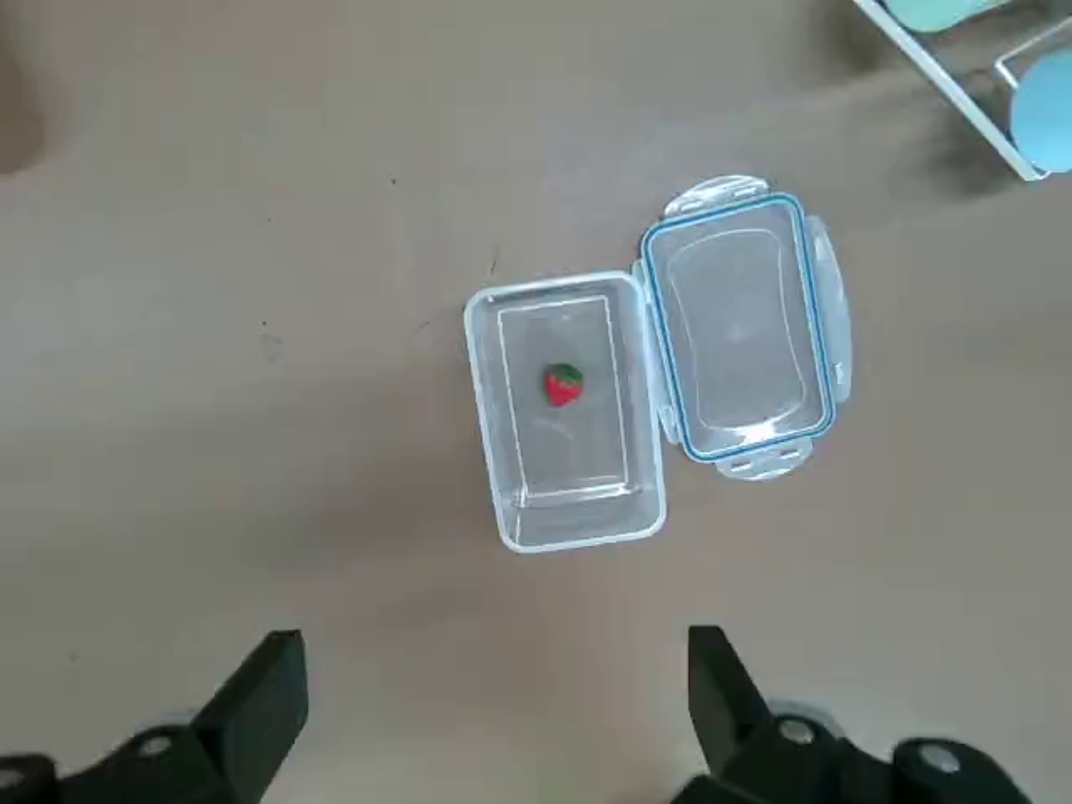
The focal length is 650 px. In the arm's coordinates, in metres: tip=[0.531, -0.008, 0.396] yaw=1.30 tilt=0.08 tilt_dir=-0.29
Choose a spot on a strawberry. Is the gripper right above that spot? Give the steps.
Strawberry: at (563, 384)
Spot straight below the gripper: (530, 378)
Error right in the picture ≈ 0.027 m
Error up in the picture ≈ -0.003 m
Picture right, in the arm's axes = (cos(yaw), sin(yaw)) = (cos(1.30), sin(1.30)) = (0.267, 0.964)
Picture up, in the arm's axes = (-sin(yaw), cos(yaw)) = (-0.964, 0.267)
Move = error right · picture right + error up · picture up = 0.027 · (0.267, 0.964) + (-0.003) · (-0.964, 0.267) = (0.010, 0.025) m
Goal = tip + move = (0.531, -0.008) + (0.010, 0.025) = (0.541, 0.017) m
Length of the move = √(0.010² + 0.025²) = 0.027 m
Lined up (within 0.02 m)? 0.027 ≥ 0.02, so no
